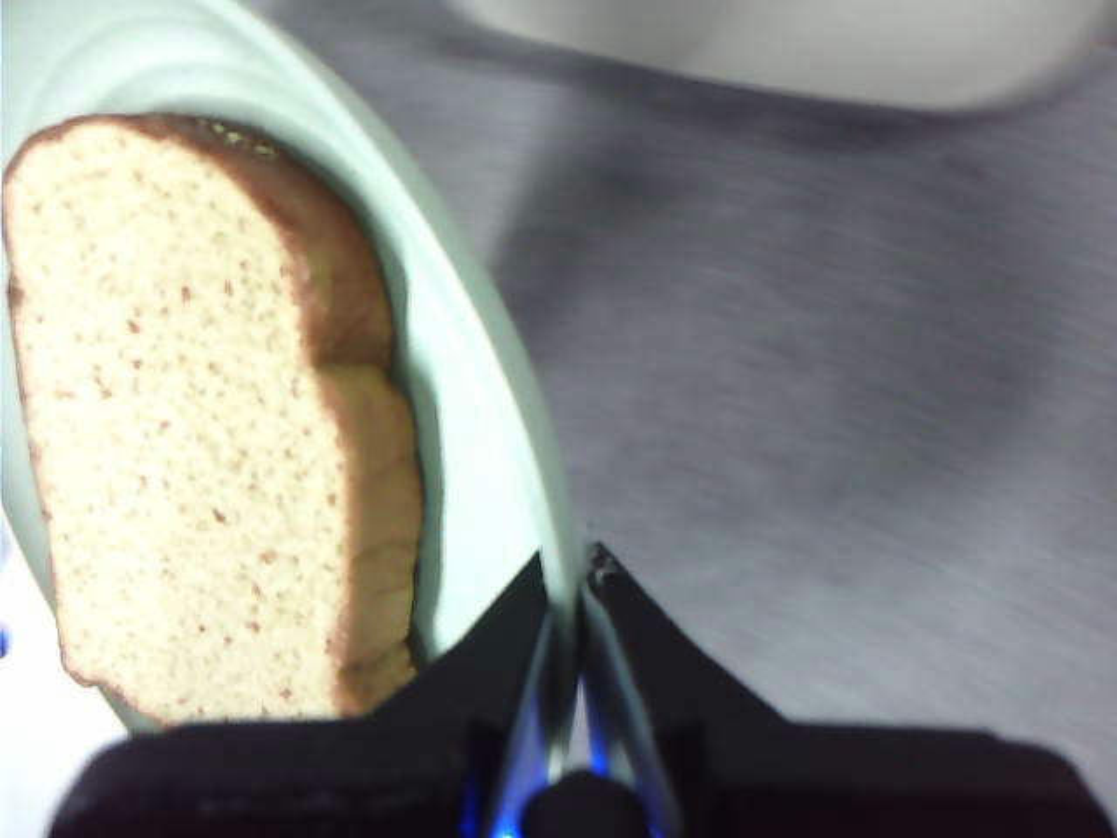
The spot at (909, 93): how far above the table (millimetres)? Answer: 25
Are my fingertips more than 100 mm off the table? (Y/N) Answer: Y
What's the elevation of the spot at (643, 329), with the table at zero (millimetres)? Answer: 0
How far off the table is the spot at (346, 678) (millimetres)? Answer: 154
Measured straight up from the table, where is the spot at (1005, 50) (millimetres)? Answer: 41
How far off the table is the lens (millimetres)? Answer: 276
